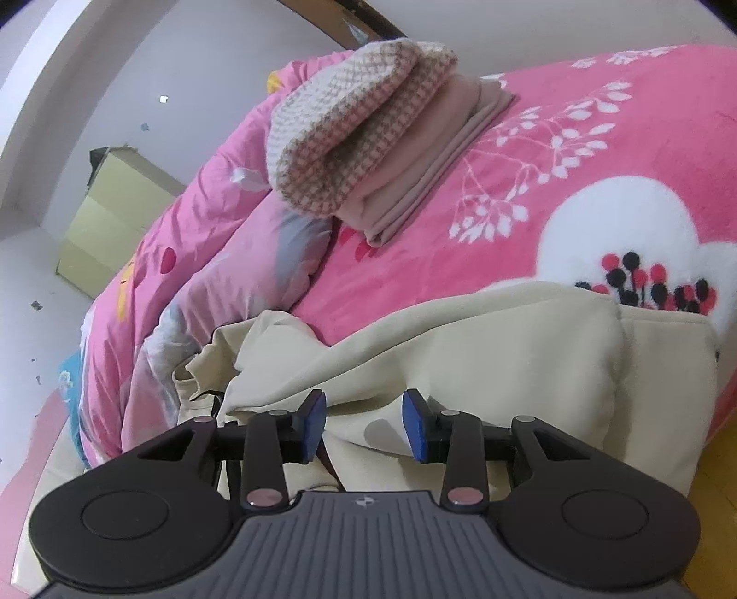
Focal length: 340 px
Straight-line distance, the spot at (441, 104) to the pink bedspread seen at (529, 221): 16.6 centimeters.
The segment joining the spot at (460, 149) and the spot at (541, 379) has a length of 26.2 centimeters.
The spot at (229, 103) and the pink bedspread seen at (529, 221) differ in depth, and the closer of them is the pink bedspread seen at (529, 221).
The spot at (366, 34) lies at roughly 142.8 centimeters from the camera.
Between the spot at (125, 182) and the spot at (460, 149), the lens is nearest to the spot at (460, 149).
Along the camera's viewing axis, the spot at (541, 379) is 10.7 centimeters out.
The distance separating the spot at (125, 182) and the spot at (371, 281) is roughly 232.7 centimeters.
